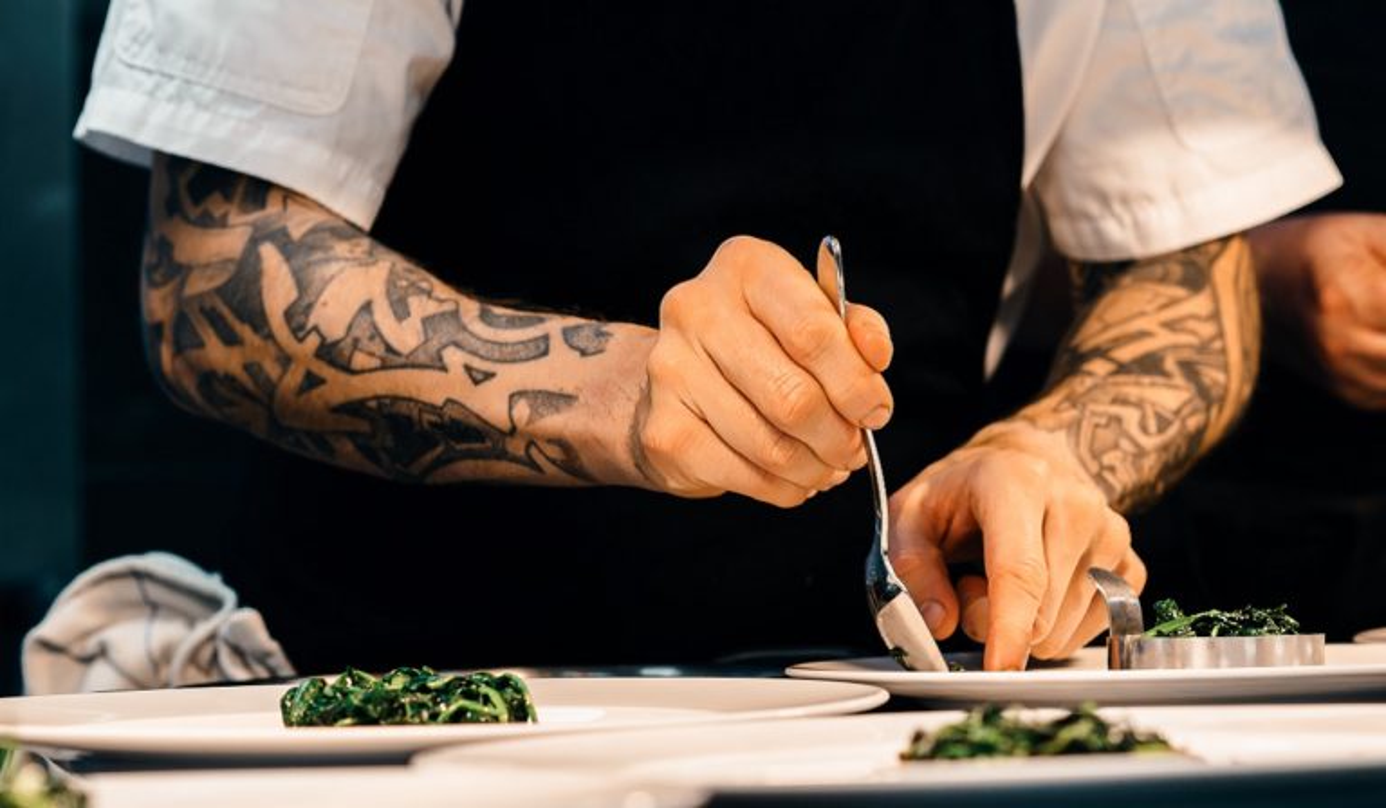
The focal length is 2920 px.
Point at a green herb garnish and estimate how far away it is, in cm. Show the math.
Location: (1027, 736)
Edges: (910, 740), (1163, 738)
Size in pixels = √((1163 - 910)² + (740 - 738)²) = 253 px
Physical size ≈ 8.3 cm
Depth = focal length × physical size / size in pixels = 2920 × 8.3 / 253 = 95.8 cm
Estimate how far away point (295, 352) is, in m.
1.592
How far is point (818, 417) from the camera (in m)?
1.288
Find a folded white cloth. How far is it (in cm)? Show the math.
Location: (147, 632)
Edges: (24, 639), (262, 628)
Size in pixels = √((262 - 24)² + (639 - 628)²) = 238 px
Physical size ≈ 12.9 cm
Depth = focal length × physical size / size in pixels = 2920 × 12.9 / 238 = 158.3 cm
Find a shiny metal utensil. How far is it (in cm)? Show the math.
Location: (879, 569)
Edges: (825, 237), (912, 670)
Size in pixels = √((912 - 825)² + (670 - 237)²) = 442 px
Physical size ≈ 19.3 cm
Depth = focal length × physical size / size in pixels = 2920 × 19.3 / 442 = 127.5 cm
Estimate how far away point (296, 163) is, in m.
1.617
